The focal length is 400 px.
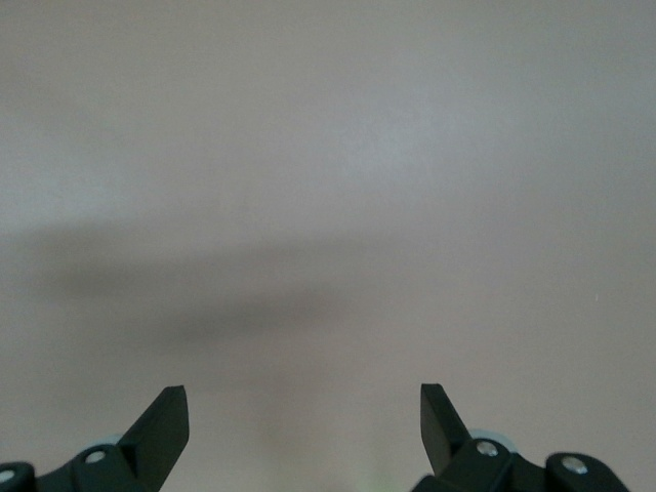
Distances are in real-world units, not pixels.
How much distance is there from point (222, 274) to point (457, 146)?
415 millimetres

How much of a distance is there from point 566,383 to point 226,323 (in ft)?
1.850

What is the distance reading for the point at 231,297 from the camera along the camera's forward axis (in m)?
0.646

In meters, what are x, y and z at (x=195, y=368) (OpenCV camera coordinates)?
(-0.228, 0.204, 0.667)

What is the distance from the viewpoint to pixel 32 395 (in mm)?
688

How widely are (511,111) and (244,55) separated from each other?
40.4cm

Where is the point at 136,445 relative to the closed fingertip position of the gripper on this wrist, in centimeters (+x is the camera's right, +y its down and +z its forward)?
(-4.6, -0.2, -4.8)

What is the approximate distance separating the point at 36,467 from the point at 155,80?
71.0 cm

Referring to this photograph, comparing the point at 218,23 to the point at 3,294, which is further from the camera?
the point at 3,294

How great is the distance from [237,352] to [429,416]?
0.569 m

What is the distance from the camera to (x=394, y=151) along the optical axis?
59.7 cm

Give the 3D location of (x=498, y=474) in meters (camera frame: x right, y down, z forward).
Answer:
(0.041, 0.055, 0.095)

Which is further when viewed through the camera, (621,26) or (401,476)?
(401,476)

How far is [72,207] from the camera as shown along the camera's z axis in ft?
2.085

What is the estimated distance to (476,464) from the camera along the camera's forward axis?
0.324 feet

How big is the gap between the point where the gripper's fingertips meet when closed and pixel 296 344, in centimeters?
50.1

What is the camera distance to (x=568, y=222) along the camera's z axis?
600 mm

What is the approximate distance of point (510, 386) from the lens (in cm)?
64.4

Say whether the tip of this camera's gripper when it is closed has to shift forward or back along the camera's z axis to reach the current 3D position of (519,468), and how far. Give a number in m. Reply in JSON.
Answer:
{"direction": "back", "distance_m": 0.062}

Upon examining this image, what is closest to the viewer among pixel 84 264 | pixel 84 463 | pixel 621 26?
pixel 84 463

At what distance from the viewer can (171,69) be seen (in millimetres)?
595

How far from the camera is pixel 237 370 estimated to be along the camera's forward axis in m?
0.664

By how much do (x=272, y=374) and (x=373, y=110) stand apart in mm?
453

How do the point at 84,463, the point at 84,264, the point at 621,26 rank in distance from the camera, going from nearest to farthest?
1. the point at 84,463
2. the point at 621,26
3. the point at 84,264

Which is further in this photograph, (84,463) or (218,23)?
(218,23)

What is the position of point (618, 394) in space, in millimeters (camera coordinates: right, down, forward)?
(467, 238, 637)

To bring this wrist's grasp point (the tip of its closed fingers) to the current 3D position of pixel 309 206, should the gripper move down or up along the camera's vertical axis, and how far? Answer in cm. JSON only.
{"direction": "up", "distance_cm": 12.3}
